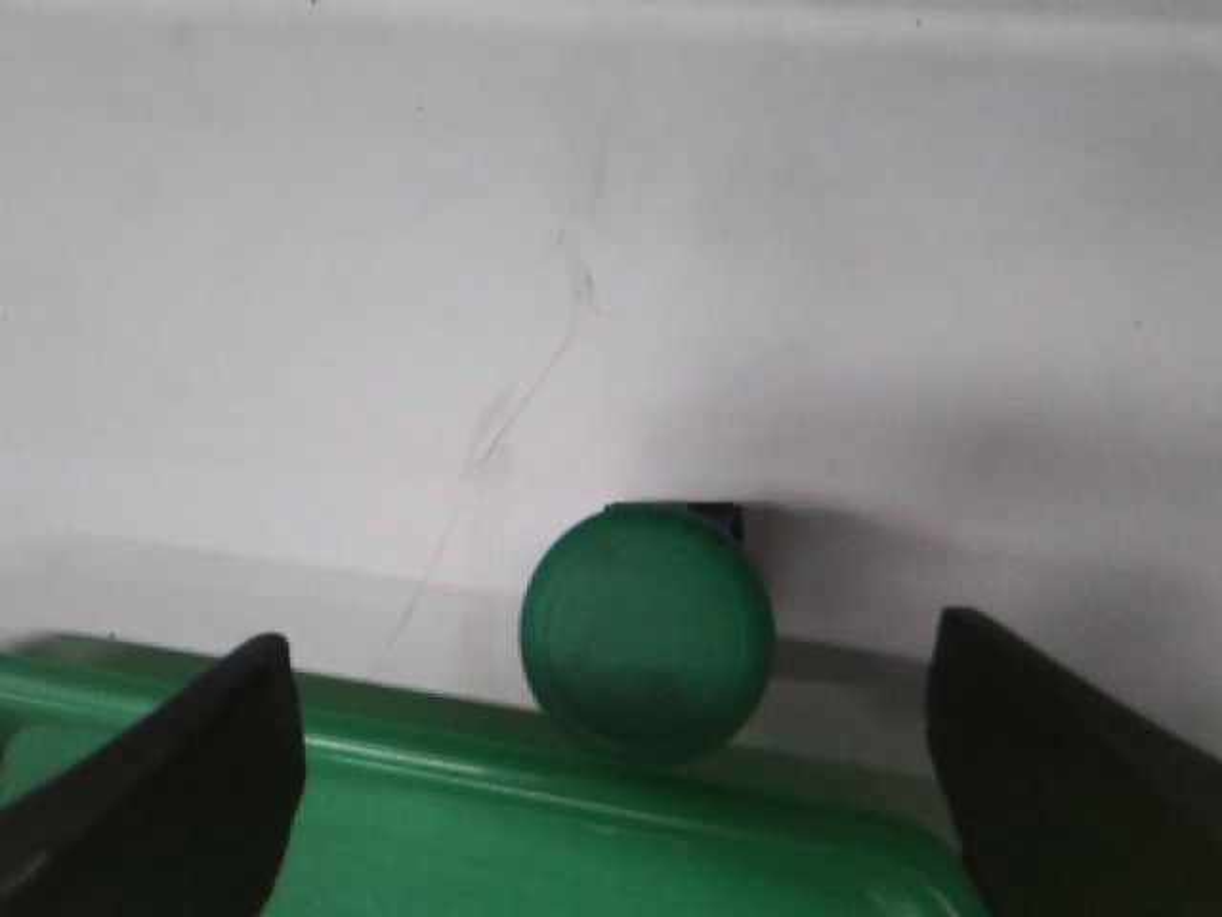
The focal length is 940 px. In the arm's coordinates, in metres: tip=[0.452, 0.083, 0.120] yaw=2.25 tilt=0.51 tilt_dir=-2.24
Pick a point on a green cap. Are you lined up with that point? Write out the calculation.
Green cap: pixel (650, 631)
Spot straight below the gripper: (649, 670)
Error right in the picture ≈ 0.000 m
Error up in the picture ≈ 0.005 m
Picture right, in the arm's axes = (cos(yaw), sin(yaw)) = (cos(2.25), sin(2.25)) = (-0.628, 0.778)
Picture up, in the arm's axes = (-sin(yaw), cos(yaw)) = (-0.778, -0.628)
Move = error right · picture right + error up · picture up = 0.000 · (-0.628, 0.778) + 0.005 · (-0.778, -0.628) = (-0.004, -0.003) m
New position = tip + move = (0.452, 0.083) + (-0.004, -0.003) = (0.448, 0.080) m
Distance to move = √((-0.004)² + (-0.003)²) = 0.005 m
Lined up (within 0.02 m)? 0.005 < 0.02, so yes
